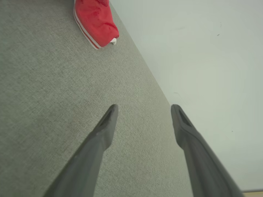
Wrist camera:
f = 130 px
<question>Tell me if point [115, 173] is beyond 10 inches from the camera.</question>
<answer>No</answer>
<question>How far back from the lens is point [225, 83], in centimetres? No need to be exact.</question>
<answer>54 centimetres</answer>
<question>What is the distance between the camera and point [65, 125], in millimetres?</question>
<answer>134 millimetres</answer>
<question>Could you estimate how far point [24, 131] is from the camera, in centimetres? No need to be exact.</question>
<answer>11 centimetres</answer>
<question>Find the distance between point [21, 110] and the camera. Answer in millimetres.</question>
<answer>110 millimetres</answer>
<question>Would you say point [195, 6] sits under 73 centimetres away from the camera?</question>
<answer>Yes</answer>
